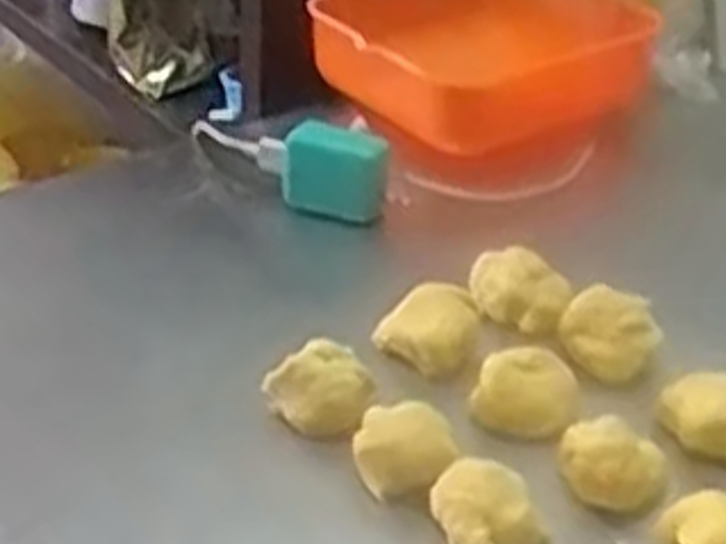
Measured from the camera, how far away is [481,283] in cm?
64.8

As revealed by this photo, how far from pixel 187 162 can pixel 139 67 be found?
212 millimetres

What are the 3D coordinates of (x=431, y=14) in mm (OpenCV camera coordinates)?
(40, -151, 892)

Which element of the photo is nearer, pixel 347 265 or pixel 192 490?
pixel 192 490

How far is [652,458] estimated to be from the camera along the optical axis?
21.69 inches

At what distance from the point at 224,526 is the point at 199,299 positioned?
0.535 feet

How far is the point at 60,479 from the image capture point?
1.852 ft

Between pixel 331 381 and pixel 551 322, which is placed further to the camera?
pixel 551 322

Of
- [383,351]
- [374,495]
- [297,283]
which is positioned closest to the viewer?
[374,495]

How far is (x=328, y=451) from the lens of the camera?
583 millimetres

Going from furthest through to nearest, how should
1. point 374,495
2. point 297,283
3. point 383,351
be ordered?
point 297,283, point 383,351, point 374,495

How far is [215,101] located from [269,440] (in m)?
0.449

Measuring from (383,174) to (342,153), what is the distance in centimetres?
2.3

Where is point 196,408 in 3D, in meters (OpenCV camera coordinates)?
(-0.068, 0.056, 0.609)

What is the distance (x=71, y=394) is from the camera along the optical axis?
2.016 feet

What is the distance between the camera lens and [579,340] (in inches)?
24.96

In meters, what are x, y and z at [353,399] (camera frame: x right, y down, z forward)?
(-0.004, 0.049, 0.576)

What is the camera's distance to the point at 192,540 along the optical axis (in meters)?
0.536

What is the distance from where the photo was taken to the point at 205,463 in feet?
1.883

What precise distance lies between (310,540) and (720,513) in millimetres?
146

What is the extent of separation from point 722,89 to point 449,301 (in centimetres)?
31.8

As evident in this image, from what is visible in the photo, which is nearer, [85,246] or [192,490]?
[192,490]

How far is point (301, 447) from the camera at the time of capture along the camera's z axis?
58.1 cm
